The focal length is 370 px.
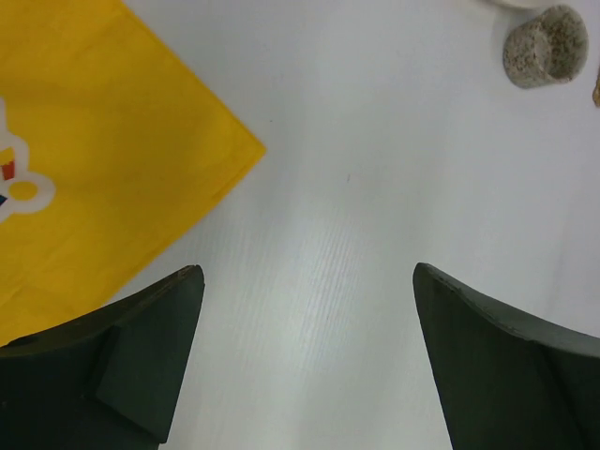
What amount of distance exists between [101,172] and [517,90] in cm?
40.3

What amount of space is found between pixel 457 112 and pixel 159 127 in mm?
278

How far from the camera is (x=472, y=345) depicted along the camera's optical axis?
9.5cm

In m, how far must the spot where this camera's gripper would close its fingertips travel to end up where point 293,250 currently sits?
0.174

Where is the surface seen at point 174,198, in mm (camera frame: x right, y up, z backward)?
(-102, 21, -287)

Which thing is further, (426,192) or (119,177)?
(426,192)

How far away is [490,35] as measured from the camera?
0.364 m

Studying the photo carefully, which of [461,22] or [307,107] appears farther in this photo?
[461,22]

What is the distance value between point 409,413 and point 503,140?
0.304 m

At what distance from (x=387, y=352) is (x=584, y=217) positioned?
29.4 centimetres

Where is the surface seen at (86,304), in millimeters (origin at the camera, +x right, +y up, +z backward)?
(-165, -59, -274)

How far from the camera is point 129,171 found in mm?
276

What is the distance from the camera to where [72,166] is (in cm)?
26.3

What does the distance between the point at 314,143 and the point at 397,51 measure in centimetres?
11.8

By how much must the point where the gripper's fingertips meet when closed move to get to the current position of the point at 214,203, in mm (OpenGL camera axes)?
(-74, 37, -148)

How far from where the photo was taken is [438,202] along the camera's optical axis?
36.4 centimetres

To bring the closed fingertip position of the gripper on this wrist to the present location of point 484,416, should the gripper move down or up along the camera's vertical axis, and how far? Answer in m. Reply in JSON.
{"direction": "down", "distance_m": 0.028}

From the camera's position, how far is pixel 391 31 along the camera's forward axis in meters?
0.330

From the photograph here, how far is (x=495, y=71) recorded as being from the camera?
0.370 m

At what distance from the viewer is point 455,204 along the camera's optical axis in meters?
0.371

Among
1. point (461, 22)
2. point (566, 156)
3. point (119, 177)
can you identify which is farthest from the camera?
point (566, 156)

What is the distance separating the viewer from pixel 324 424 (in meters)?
0.351

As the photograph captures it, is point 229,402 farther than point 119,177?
Yes

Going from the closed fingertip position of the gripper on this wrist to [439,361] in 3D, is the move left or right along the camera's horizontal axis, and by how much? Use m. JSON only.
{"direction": "right", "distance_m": 0.044}

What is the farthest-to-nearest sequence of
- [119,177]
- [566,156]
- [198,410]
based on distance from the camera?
[566,156] > [198,410] > [119,177]

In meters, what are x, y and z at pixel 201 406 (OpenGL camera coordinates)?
(-0.089, -0.155, -0.312)

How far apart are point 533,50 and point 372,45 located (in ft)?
0.538
